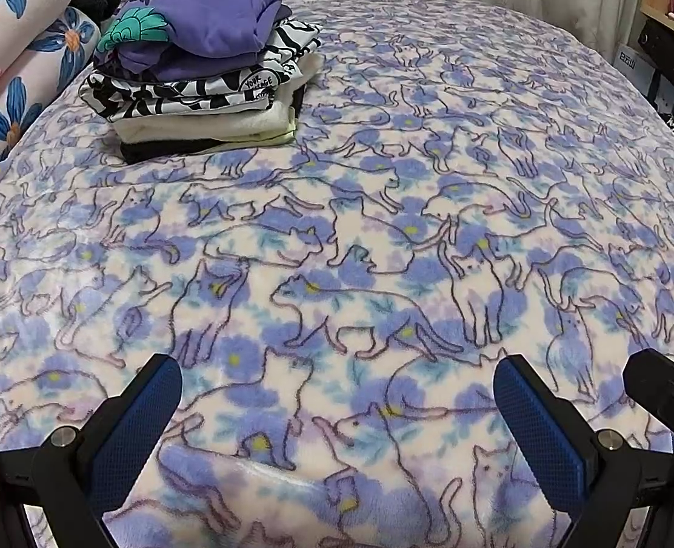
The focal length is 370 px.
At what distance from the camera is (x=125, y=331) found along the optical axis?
0.964 feet

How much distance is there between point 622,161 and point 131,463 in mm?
712

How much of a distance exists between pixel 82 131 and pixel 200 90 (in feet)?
1.009

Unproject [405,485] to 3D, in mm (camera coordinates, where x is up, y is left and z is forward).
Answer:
(-138, -44, 212)

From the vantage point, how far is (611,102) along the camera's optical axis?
1.986ft

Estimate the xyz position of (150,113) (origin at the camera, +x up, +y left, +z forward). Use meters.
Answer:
(0.206, 0.244, 0.409)

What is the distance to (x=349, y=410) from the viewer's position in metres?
0.258

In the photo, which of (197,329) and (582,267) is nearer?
(197,329)

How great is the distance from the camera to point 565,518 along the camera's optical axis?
0.183 m

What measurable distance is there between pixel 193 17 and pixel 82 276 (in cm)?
32.4

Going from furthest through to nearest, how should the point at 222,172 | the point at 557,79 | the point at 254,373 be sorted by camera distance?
the point at 557,79 → the point at 222,172 → the point at 254,373

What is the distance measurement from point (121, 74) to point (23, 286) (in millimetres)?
291

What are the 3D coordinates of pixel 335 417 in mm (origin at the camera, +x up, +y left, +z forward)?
(-102, 1, 254)

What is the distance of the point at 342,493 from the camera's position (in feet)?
0.686

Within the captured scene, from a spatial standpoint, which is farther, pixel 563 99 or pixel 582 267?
pixel 563 99

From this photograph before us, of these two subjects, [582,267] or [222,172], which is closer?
[582,267]

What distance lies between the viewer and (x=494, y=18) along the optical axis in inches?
34.46

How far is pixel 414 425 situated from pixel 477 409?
0.050 meters

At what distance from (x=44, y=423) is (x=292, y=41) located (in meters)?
0.549

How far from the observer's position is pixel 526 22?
2.923 feet

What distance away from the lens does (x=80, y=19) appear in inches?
25.41

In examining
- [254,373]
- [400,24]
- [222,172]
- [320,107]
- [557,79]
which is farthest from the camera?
[400,24]

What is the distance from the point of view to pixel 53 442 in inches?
2.44
